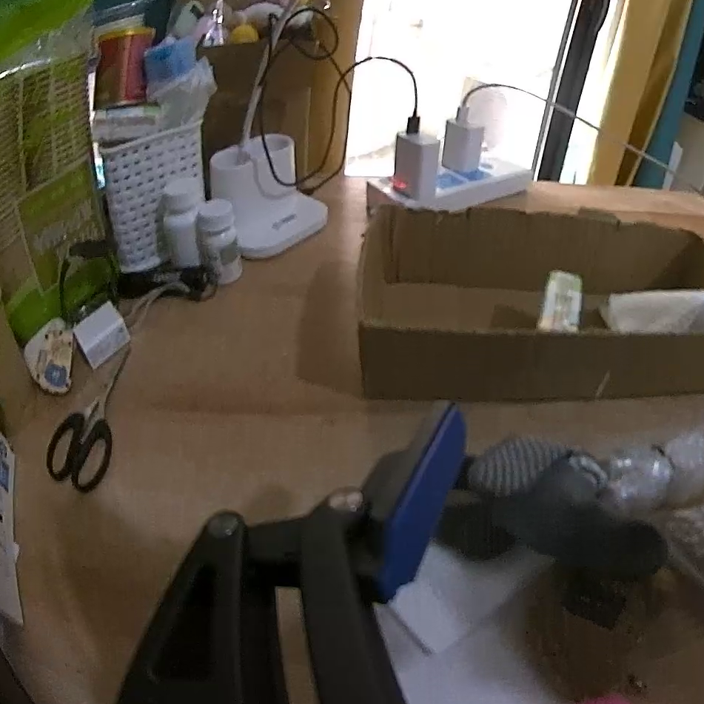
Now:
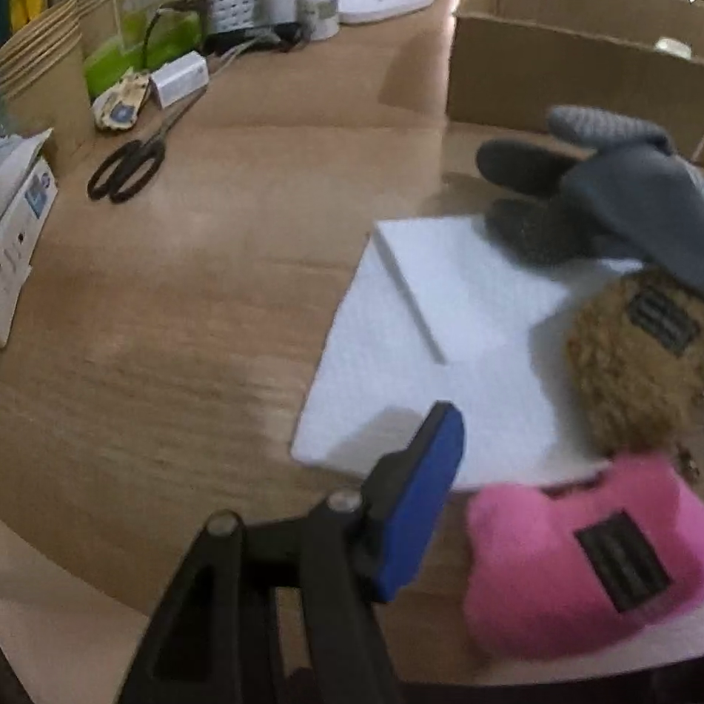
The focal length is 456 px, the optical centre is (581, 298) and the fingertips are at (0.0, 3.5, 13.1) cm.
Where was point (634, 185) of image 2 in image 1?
[552, 520]
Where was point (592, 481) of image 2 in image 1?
out of view
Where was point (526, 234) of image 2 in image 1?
[470, 536]
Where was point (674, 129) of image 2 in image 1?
[575, 382]
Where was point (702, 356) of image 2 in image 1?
[630, 619]
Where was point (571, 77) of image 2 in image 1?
[474, 365]
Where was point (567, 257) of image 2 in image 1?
[506, 549]
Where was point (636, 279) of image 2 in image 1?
[566, 573]
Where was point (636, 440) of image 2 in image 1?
[592, 691]
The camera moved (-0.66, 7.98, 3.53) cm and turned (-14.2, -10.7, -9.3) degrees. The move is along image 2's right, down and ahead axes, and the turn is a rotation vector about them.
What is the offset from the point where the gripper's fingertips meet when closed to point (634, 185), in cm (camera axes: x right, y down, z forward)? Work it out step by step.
Same point in image 1: (552, 520)
Lens distortion: too large to triangulate
Estimated depth ≈ 14.4 cm
Right of the camera = (x - centre x) × depth / focal length = (634 - 581) × 14.4 / 456 = 1.7 cm
Down from the camera = (y - centre y) × depth / focal length = (185 - 298) × 14.4 / 456 = -3.6 cm
Offset = (right, down, depth) - fingertips = (1.7, -3.6, 14.4) - (0.0, 3.5, 13.1) = (1.7, -7.1, 1.3) cm
Would closing now pinch that exact spot? no
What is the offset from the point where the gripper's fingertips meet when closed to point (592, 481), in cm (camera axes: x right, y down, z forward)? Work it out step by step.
Same point in image 1: out of view, so can't triangulate
Estimated depth ≈ 12.4 cm
Right of the camera ≈ 0.3 cm
Down from the camera ≈ 5.3 cm
Offset = (right, down, depth) - fingertips = (0.3, 5.3, 12.4) - (0.0, 3.5, 13.1) = (0.3, 1.8, -0.7) cm
Would closing now pinch that exact spot? maybe
